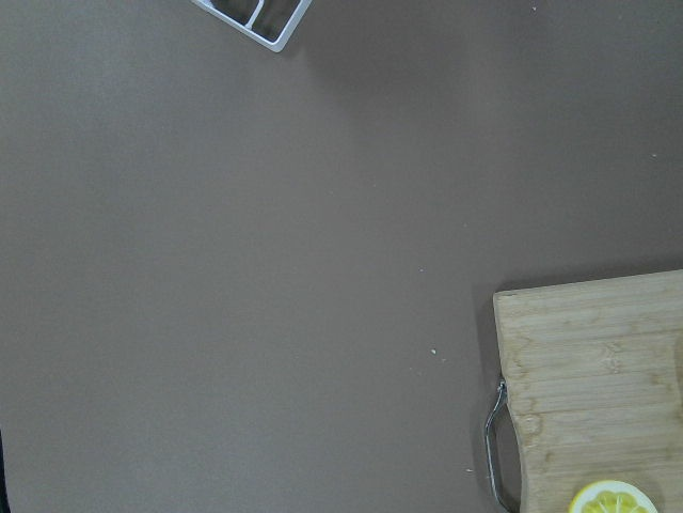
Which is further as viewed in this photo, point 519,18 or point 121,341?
point 121,341

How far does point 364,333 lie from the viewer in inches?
14.50

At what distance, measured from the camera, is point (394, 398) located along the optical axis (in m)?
0.37

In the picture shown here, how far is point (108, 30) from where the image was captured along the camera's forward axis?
15.12 inches

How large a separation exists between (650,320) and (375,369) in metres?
0.19

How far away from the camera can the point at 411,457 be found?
366 mm

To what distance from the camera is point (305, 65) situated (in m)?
0.37

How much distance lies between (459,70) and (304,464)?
1.026ft

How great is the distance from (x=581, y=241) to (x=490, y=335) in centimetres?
9.3

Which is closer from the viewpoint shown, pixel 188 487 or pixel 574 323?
pixel 574 323

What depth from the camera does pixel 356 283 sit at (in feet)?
1.21

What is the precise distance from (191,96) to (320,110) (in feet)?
0.33

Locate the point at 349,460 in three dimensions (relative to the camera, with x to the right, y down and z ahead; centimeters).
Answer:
(0.6, 14.9, 37.0)

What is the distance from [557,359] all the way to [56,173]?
0.40m

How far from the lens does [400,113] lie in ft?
1.20

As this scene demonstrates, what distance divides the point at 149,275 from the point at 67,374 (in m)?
0.10

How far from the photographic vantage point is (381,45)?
0.36 meters

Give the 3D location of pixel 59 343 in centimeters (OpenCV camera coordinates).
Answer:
(-22.2, 6.6, 39.0)

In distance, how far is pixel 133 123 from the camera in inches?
15.07

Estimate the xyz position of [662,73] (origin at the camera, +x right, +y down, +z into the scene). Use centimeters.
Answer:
(22.5, -13.1, 34.7)
